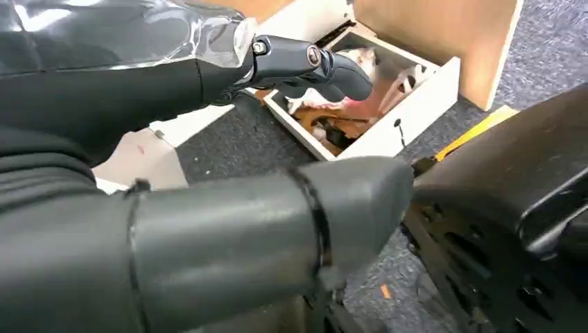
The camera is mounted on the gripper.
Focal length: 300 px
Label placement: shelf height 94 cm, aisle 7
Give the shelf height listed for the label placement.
94 cm
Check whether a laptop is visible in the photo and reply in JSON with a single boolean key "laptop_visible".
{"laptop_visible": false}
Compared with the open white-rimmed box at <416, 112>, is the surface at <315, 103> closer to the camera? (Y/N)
N
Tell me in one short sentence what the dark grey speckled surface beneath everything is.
It is a carpeted floor.
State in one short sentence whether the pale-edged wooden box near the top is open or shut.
The box is open, with its contents showing.
